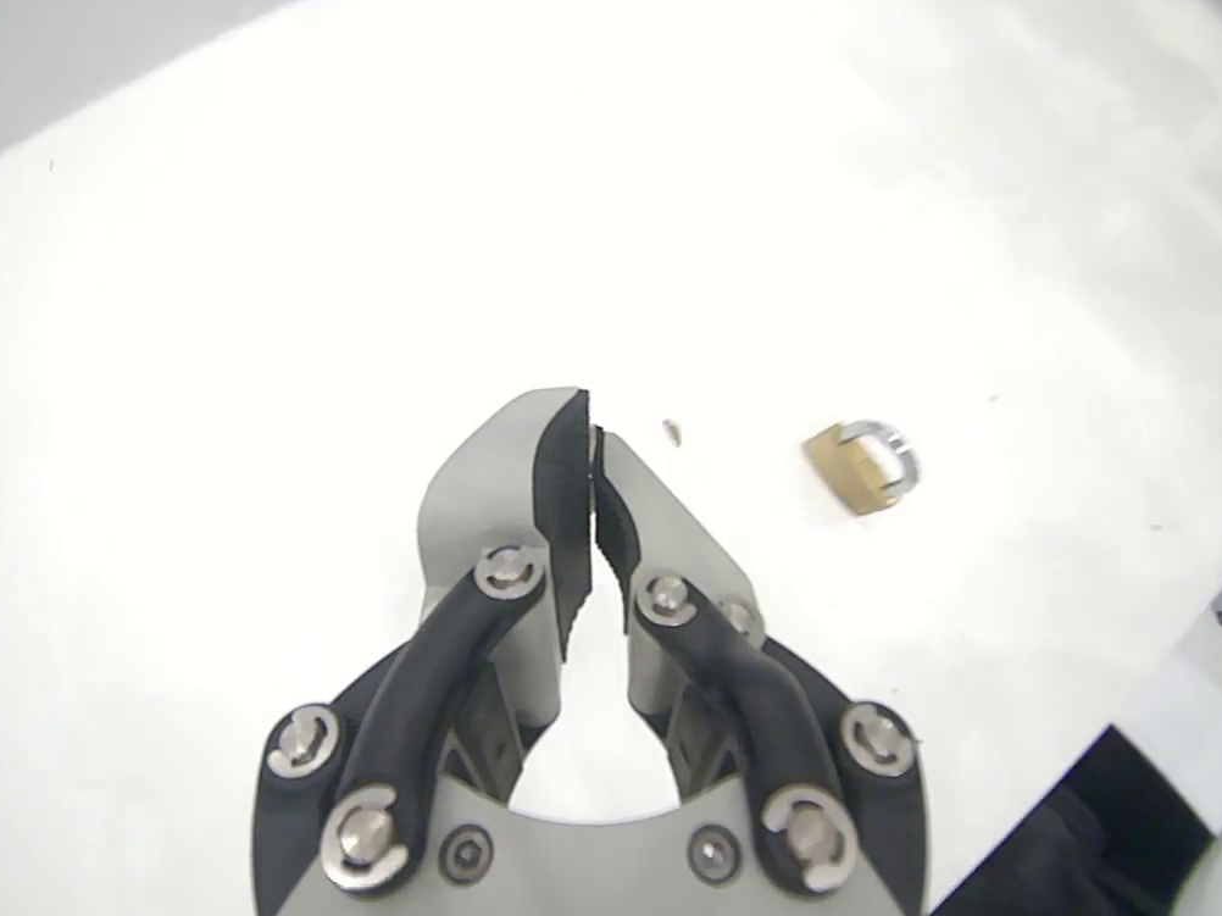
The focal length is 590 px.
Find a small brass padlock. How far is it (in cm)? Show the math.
Position in the image: (860, 467)
Edge pixels: (837, 423), (897, 503)
Span in pixels = sqrt((897 - 837)^2 + (503 - 423)^2) = 100 px
Actual span ≈ 4.5 cm
Depth = focal length * actual span / span in pixels = 590 * 4.5 / 100 = 26.6 cm
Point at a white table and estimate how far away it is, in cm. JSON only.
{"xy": [382, 162], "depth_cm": 31.3}
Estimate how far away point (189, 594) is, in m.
0.250
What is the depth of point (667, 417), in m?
0.291
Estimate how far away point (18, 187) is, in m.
0.292
